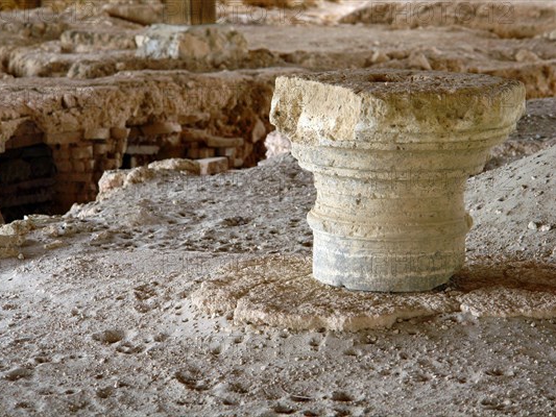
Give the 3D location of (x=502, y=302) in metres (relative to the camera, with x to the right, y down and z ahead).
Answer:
(0.93, 0.39, 3.98)

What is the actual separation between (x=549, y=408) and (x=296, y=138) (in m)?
1.62

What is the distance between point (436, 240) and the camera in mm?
4205

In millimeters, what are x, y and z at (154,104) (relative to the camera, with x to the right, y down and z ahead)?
(-1314, -1108, 10210)

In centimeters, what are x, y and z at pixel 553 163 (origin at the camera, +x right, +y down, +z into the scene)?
(166, -27, 578)

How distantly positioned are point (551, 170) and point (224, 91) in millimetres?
5543

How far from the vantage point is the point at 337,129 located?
400cm

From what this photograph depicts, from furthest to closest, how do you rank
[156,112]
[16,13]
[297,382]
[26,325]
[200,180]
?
[16,13], [156,112], [200,180], [26,325], [297,382]

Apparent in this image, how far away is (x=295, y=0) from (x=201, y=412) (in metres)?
15.9

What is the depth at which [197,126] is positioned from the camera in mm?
10747

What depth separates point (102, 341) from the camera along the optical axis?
416cm

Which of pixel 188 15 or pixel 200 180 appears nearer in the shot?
pixel 200 180

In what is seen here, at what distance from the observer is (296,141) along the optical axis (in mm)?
4232

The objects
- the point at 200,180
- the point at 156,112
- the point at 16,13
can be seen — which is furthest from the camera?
the point at 16,13

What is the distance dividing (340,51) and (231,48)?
5.57 ft

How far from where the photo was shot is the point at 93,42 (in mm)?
12796

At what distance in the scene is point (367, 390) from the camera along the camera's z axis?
3473 mm

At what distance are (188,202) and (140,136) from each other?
3.52m

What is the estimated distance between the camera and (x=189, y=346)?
396cm

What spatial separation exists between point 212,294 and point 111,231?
2240 millimetres

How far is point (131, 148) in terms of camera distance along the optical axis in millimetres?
10549

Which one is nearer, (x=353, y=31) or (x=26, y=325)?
(x=26, y=325)

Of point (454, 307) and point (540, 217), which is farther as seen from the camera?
point (540, 217)
